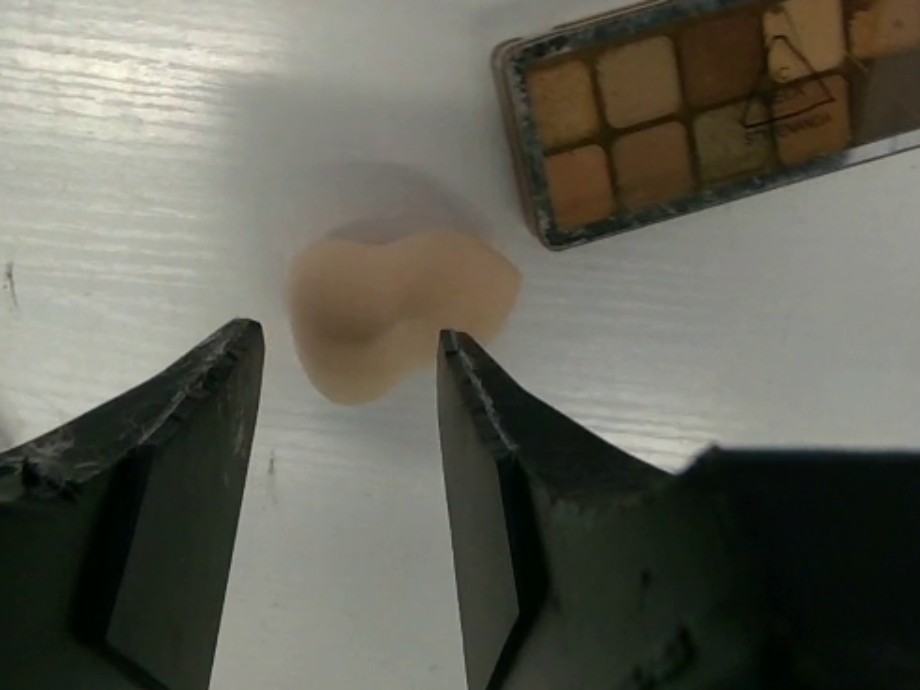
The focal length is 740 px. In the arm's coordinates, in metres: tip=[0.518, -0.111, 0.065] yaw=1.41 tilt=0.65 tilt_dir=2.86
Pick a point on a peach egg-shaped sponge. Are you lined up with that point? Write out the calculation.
Peach egg-shaped sponge: pixel (368, 304)
Going straight down, the gripper lands at: (339, 295)
Gap right in the picture ≈ 0.007 m
Gap up in the picture ≈ -0.002 m
Picture right, in the arm's axes = (cos(yaw), sin(yaw)) = (cos(1.41), sin(1.41)) = (0.160, 0.987)
Picture up, in the arm's axes = (-sin(yaw), cos(yaw)) = (-0.987, 0.160)
Move = gap right × picture right + gap up × picture up = 0.007 × (0.160, 0.987) + (-0.002) × (-0.987, 0.160) = (0.003, 0.007) m
Target = tip + move = (0.518, -0.111) + (0.003, 0.007) = (0.521, -0.104) m
Length of the move = √(0.003² + 0.007²) = 0.008 m
Lined up (within 0.02 m)? 0.008 < 0.02, so yes
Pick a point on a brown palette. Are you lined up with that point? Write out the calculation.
Brown palette: pixel (701, 98)
Going straight down, the gripper lands at: (339, 295)
Gap right in the picture ≈ 0.089 m
Gap up in the picture ≈ 0.048 m
Picture right, in the arm's axes = (cos(yaw), sin(yaw)) = (cos(1.41), sin(1.41)) = (0.160, 0.987)
Picture up, in the arm's axes = (-sin(yaw), cos(yaw)) = (-0.987, 0.160)
Move = gap right × picture right + gap up × picture up = 0.089 × (0.160, 0.987) + 0.048 × (-0.987, 0.160) = (-0.033, 0.096) m
Target = tip + move = (0.518, -0.111) + (-0.033, 0.096) = (0.485, -0.015) m
Length of the move = √((-0.033)² + 0.096²) = 0.102 m
Lined up (within 0.02 m)? 0.102 ≥ 0.02, so no
